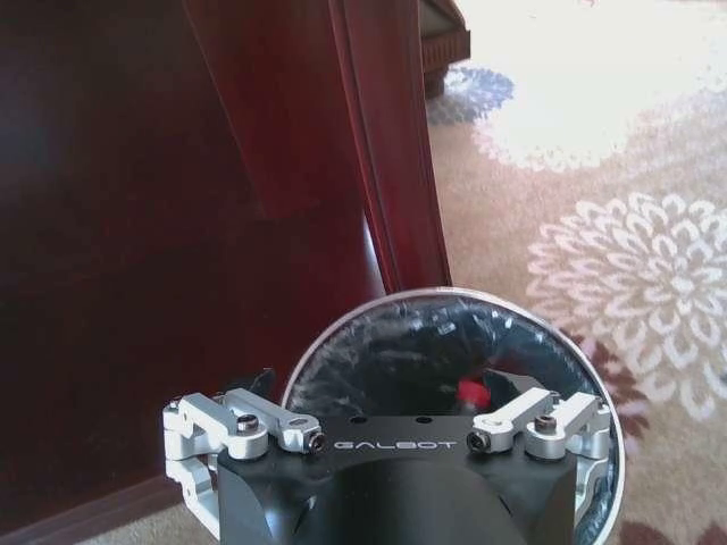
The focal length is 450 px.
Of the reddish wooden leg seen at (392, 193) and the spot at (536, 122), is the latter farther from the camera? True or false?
True
